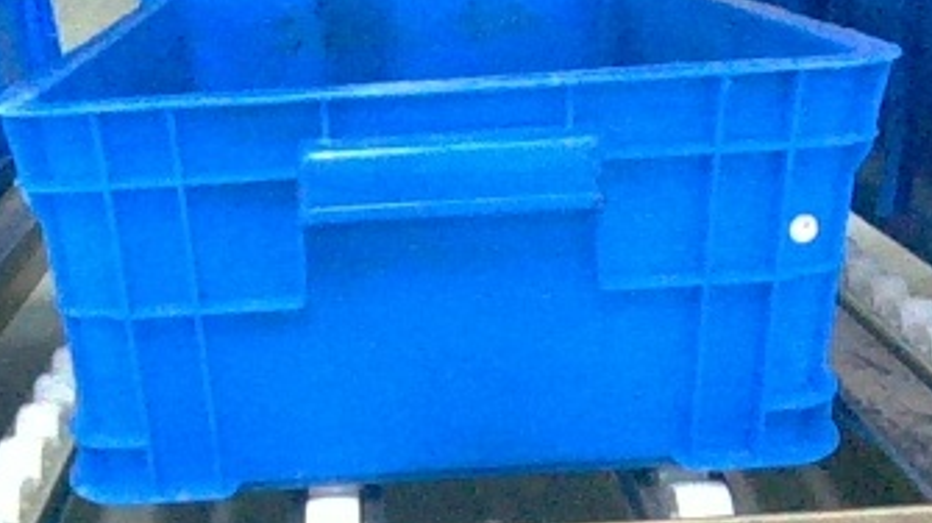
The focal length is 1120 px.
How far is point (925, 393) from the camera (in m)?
0.48
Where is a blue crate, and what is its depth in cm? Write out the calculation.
Position in the image: (449, 218)
Endpoints: (51, 248), (845, 199)
Span in pixels = sqrt((845 - 51)^2 + (248 - 199)^2) = 796 px
Physical span: about 29.2 cm
Depth = focal length * physical span / span in pixels = 1120 * 29.2 / 796 = 41.1 cm
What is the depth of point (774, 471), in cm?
45.9
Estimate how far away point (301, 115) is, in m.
0.38
